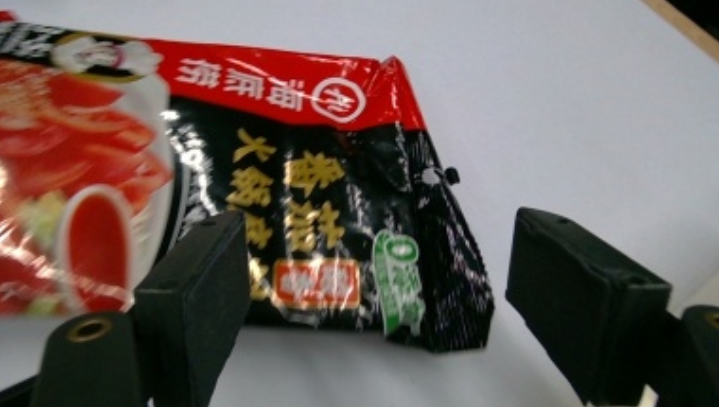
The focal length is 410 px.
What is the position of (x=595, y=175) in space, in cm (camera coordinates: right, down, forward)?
(13.8, -1.7, 24.6)

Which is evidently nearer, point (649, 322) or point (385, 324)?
point (649, 322)

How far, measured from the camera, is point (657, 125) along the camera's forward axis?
0.920 ft

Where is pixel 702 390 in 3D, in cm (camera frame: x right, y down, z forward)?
(4.5, 2.5, 5.5)

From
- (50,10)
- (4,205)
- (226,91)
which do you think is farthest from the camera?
(50,10)

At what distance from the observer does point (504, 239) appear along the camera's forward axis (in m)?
0.210

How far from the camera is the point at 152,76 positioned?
174 millimetres

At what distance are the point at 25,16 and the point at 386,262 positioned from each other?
0.235 m

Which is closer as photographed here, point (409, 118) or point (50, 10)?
point (409, 118)

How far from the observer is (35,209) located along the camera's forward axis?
13.6 centimetres

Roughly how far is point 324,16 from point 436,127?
0.349ft

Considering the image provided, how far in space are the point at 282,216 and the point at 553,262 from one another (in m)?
0.102

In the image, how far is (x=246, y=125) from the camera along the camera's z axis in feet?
0.568

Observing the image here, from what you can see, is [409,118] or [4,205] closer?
[4,205]

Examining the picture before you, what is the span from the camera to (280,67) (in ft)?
0.644

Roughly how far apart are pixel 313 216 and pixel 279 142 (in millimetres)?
37

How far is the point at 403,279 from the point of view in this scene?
156 millimetres

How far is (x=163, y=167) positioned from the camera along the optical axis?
154 mm

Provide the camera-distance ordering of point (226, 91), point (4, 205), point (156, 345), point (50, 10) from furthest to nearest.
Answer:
point (50, 10), point (226, 91), point (4, 205), point (156, 345)

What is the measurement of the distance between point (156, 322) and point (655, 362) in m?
0.081

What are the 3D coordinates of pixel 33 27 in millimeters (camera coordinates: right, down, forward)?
(-143, -77, 175)

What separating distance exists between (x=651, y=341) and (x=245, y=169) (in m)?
0.138

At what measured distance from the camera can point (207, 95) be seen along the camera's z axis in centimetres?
17.5
